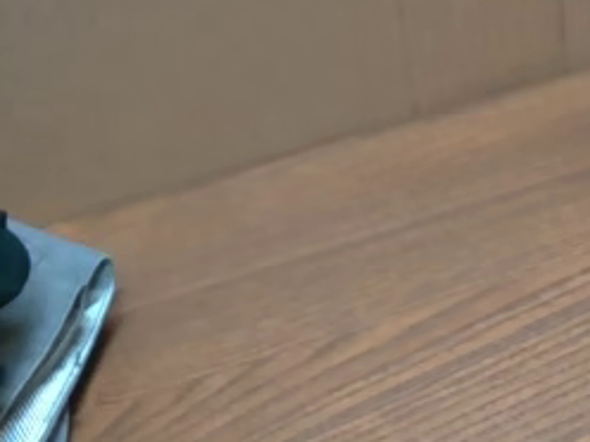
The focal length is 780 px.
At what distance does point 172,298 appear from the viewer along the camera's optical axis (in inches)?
18.74

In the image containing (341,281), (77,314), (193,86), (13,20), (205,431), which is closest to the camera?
(205,431)

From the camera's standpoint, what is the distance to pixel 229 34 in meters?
0.590

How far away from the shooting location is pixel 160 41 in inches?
22.85

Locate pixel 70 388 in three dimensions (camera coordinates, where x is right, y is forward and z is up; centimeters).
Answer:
(-11.0, 38.6, -8.3)

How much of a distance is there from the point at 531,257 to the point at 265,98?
0.885ft

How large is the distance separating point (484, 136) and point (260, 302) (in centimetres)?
23.9

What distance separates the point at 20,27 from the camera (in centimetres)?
55.6

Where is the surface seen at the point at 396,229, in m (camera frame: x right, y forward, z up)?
(0.065, 0.490, -0.005)

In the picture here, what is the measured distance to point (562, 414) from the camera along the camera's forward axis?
32.3 cm

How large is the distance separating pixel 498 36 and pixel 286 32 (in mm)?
181

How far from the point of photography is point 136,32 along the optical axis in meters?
0.575

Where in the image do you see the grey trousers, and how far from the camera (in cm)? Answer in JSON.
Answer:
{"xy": [36, 381], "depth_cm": 36.8}

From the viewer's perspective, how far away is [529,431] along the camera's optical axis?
319mm

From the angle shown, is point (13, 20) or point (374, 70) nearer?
point (13, 20)

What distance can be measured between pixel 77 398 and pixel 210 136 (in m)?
0.268

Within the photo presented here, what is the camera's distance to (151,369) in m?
0.419

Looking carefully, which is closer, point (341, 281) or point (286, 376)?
point (286, 376)
